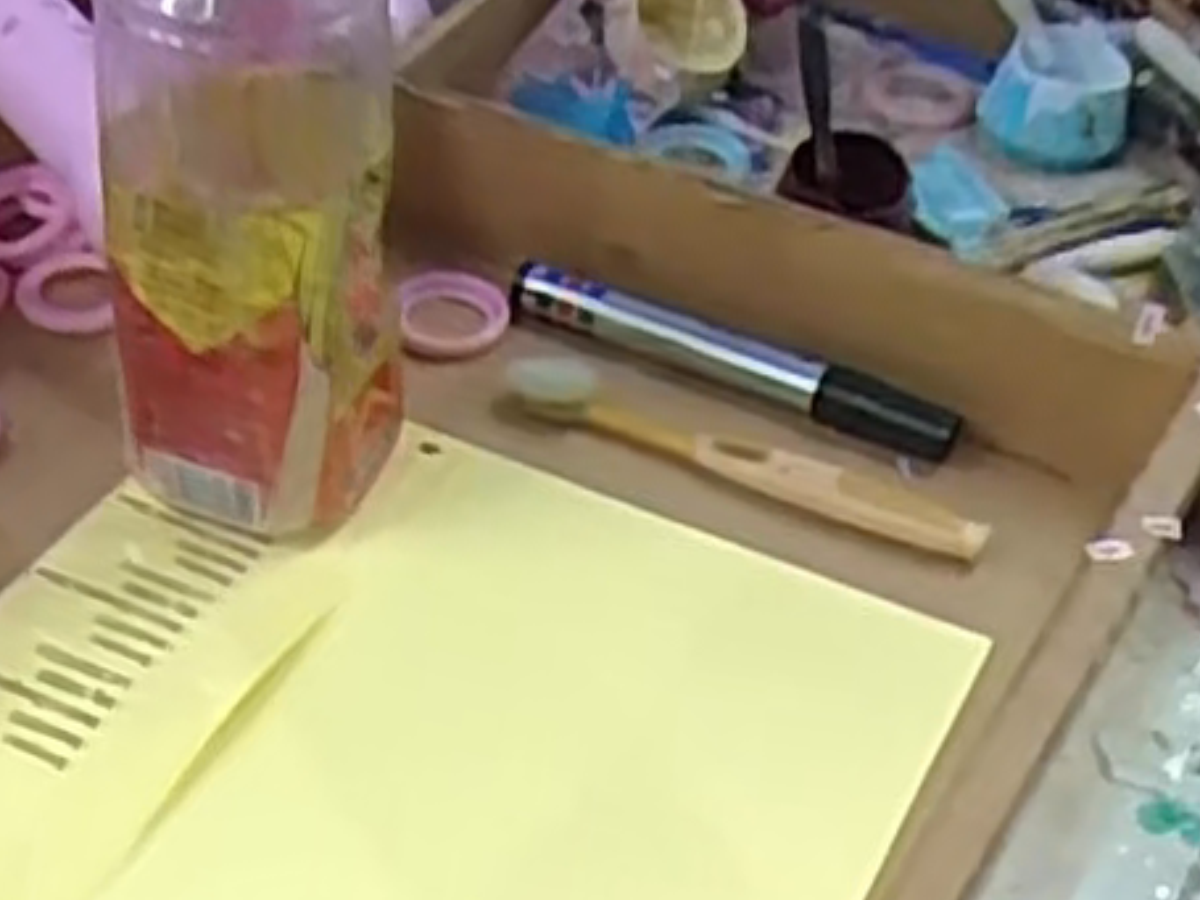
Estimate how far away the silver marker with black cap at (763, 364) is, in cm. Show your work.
Edges: (512, 282), (958, 443)
True size across the line of sight: about 13.6 cm
Size in the image = sqrt((958 - 512)^2 + (443 - 282)^2) = 474 px
Focal length: about 1770 px
Distance from the camera = focal length * true size / size in the image = 1770 * 13.6 / 474 = 50.8 cm
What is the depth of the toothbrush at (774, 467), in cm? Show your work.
Edges: (503, 374), (987, 542)
True size across the line of sight: about 14.1 cm
Size in the image = sqrt((987 - 503)^2 + (542 - 374)^2) = 512 px
Distance from the camera = focal length * true size / size in the image = 1770 * 14.1 / 512 = 48.7 cm
